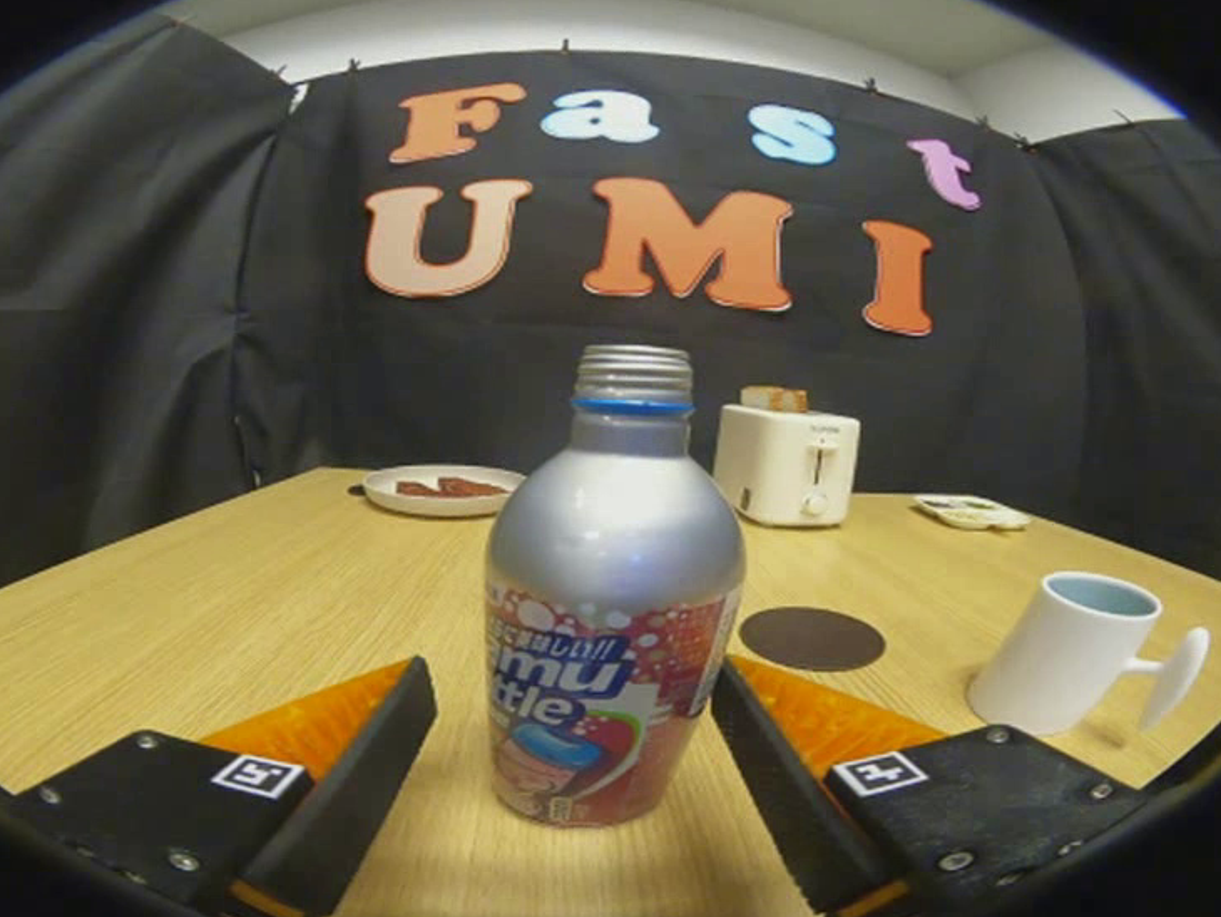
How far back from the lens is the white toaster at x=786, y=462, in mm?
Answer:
553 mm.
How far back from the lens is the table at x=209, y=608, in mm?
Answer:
305 mm.
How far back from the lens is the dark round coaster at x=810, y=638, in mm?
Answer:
297 mm.
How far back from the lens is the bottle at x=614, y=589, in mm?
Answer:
119 mm.
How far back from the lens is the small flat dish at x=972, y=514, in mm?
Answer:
542 mm.
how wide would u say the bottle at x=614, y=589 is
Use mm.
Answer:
63 mm.
